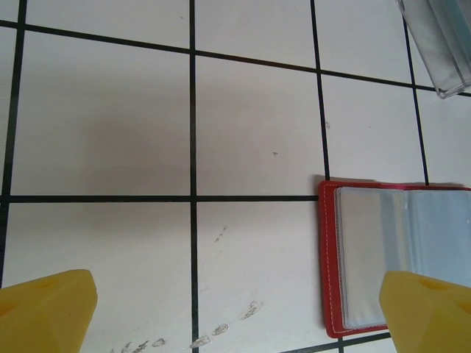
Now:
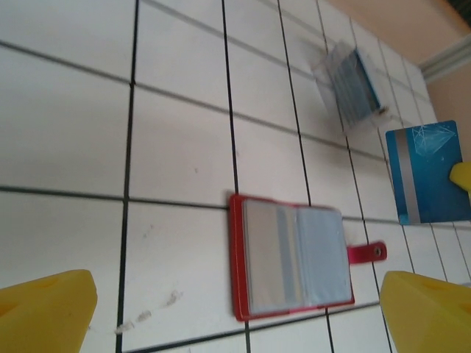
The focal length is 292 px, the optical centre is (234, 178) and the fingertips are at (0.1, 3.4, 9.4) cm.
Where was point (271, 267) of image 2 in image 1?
[373, 270]
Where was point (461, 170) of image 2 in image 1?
out of view
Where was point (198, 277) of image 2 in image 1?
[281, 284]
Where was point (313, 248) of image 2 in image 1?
[430, 242]
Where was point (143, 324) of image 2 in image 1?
[221, 338]
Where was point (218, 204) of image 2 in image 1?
[304, 194]
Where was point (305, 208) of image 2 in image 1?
[420, 190]
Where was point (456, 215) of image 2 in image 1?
out of view
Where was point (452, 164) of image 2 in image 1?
out of view
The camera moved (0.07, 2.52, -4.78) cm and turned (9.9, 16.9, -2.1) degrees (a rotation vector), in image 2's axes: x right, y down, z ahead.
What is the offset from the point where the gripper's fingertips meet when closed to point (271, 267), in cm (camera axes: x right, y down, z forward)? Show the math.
Same point in image 1: (373, 270)
Lens distortion: small
With the camera's turn undone = (373, 270) rotated by (-9.9, -16.9, 2.1) degrees = (280, 322)
Disparity in y = 322 - 267 = 55 px
Pixels from centre = 322 - 178 = 144 px
Depth = (focal length * move down - pixels from centre * move ahead) / disparity = (292 * 2.52 - 144 * (-4.78)) / 55 = (735.84 - (-688.32)) / 55 = 1424.16 / 55 = 25.9 cm
Right of the camera = (x - centre x) * depth / focal length = (271 - 234) * 25.9 / 292 = 3.3 cm
Down from the camera = (y - centre y) * depth / focal length = (267 - 178) * 25.9 / 292 = 7.9 cm
From the fingertips = (right, down, depth) - fingertips = (3.3, 7.9, 25.9) - (0.1, 3.4, 9.4) = (3.2, 4.5, 16.5) cm
Between the fingers? no
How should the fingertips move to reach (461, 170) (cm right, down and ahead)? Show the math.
Same point in image 1: out of view, so can't triangulate
Estimated depth ≈ 23.6 cm
Right of the camera ≈ 18.7 cm
Down from the camera ≈ -0.7 cm
From the fingertips = (right, down, depth) - fingertips = (18.7, -0.7, 23.6) - (0.1, 3.4, 9.4) = (18.6, -4.1, 14.2) cm
Between the fingers? no
